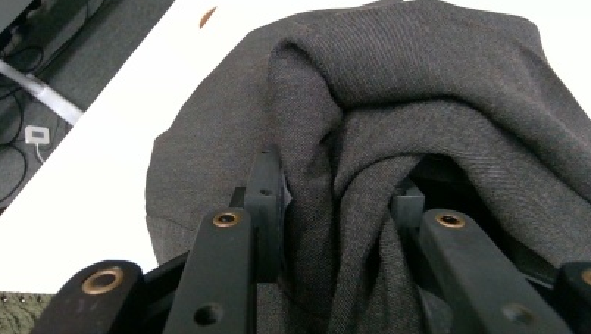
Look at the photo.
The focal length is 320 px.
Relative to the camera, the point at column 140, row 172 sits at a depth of 309 mm.
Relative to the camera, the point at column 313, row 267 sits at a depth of 92 mm.
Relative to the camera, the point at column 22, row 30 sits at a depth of 1573 mm.
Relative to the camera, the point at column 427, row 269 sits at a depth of 73 mm.
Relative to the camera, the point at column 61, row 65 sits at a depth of 1434 mm.
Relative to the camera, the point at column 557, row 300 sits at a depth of 61 mm.
